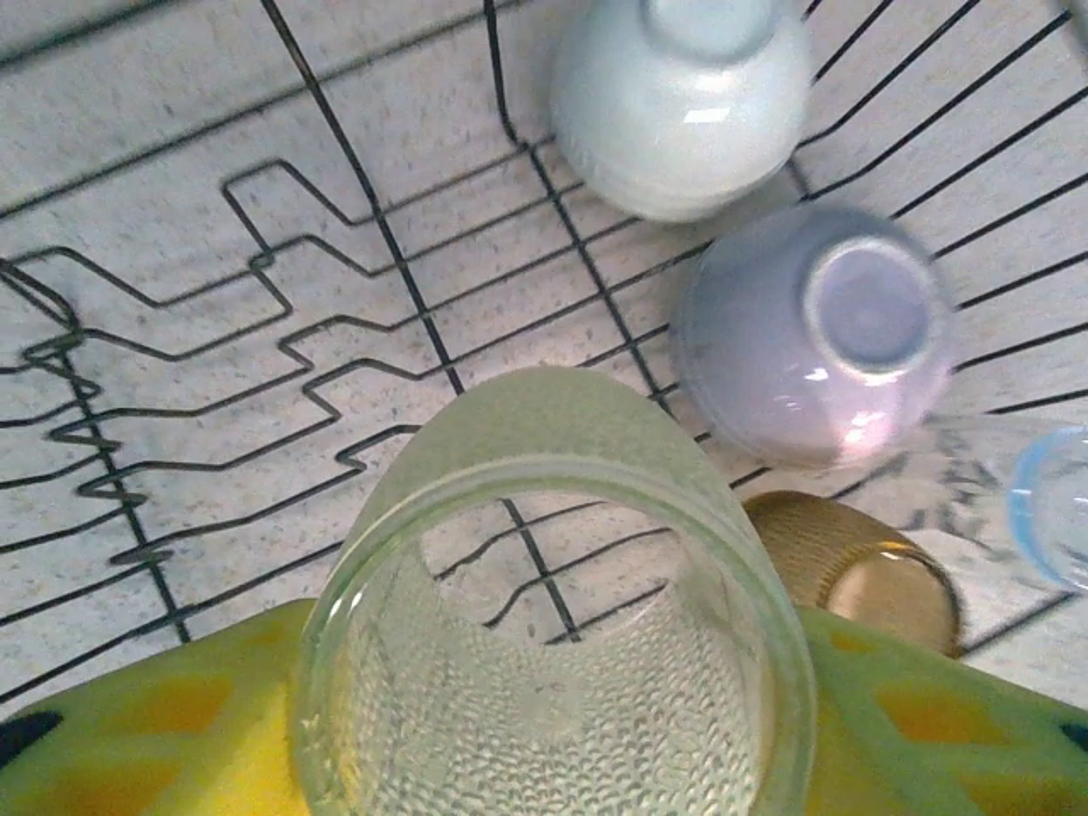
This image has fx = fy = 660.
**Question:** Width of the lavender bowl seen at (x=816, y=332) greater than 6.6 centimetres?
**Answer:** yes

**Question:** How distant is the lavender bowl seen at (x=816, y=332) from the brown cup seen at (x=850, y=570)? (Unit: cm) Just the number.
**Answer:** 8.1

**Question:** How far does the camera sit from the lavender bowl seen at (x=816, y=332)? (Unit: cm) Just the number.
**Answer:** 22.9

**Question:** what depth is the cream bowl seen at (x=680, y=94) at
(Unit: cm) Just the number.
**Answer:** 25.0

